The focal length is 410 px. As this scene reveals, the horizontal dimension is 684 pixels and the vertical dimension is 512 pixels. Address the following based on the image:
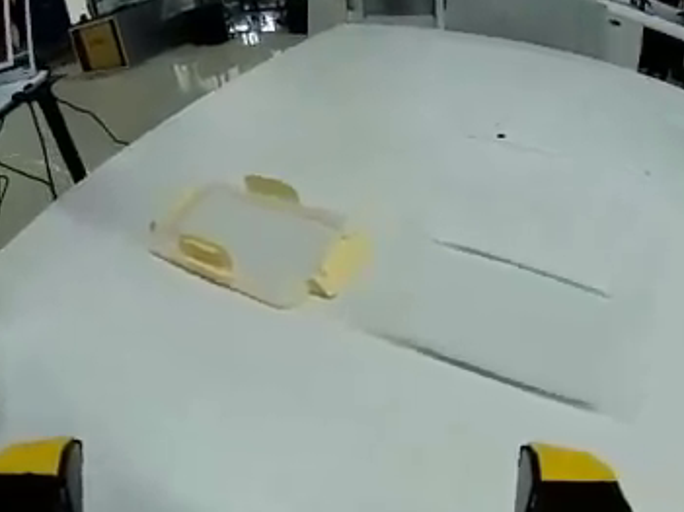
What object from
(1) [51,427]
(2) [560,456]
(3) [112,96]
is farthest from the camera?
(3) [112,96]

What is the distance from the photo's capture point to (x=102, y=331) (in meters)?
0.292

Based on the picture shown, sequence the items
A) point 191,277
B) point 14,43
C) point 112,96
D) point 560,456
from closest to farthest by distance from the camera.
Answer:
point 560,456 < point 191,277 < point 14,43 < point 112,96

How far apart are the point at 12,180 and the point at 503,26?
284.7 centimetres

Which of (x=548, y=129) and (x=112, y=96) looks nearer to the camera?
(x=548, y=129)

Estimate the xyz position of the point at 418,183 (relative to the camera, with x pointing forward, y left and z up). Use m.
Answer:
(0.407, -0.077, 0.072)

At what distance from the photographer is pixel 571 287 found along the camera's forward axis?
11.67 inches

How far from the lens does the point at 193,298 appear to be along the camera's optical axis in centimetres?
31.5

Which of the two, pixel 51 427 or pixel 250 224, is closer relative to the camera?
pixel 51 427

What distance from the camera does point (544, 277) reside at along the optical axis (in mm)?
306

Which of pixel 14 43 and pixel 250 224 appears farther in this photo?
pixel 14 43

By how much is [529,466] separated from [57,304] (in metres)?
0.387

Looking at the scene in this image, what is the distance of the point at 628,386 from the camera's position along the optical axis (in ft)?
0.744

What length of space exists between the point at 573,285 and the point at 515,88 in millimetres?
424

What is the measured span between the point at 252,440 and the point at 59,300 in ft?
0.792

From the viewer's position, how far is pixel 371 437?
227mm

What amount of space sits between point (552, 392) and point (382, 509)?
5.14 inches

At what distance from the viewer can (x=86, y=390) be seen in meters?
0.252

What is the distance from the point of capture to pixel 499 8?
2.843 feet

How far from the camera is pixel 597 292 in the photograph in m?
0.289

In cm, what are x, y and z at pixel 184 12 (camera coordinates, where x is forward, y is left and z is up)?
(386.9, 174.1, 281.6)

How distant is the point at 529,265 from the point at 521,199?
0.300 feet

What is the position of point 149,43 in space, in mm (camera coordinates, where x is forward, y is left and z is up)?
(3820, 2118, 2417)
